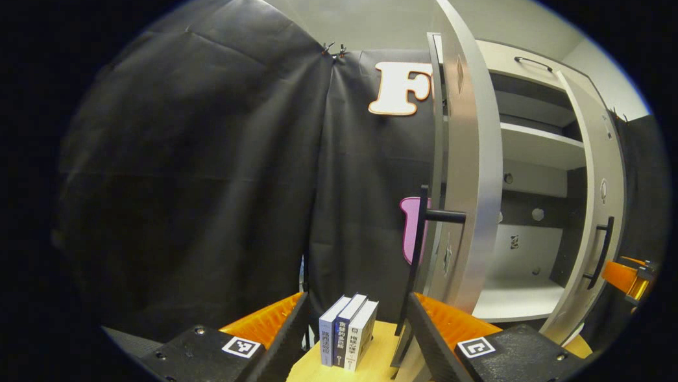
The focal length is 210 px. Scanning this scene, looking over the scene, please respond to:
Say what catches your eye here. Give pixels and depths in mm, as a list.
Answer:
- cabinet (529, 230): 428 mm

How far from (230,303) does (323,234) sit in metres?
0.410

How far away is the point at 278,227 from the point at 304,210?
12.5 centimetres

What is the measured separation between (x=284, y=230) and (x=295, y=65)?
605 millimetres

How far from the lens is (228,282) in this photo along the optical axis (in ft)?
1.330

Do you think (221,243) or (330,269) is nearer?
(221,243)

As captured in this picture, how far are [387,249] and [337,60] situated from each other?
952 mm

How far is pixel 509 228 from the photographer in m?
0.461

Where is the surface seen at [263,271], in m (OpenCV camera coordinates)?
(-0.217, 0.249, 0.516)

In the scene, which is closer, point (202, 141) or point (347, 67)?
point (202, 141)

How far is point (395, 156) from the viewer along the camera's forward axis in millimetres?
679

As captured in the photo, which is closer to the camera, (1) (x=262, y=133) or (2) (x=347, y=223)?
(1) (x=262, y=133)

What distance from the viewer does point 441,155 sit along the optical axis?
31.1cm

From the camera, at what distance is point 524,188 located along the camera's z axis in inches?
17.66

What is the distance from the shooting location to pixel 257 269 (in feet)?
1.621

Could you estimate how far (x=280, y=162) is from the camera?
0.558 meters

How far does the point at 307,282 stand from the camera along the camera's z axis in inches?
28.57

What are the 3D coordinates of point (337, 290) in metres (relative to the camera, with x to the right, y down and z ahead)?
(-0.013, 0.445, 0.740)
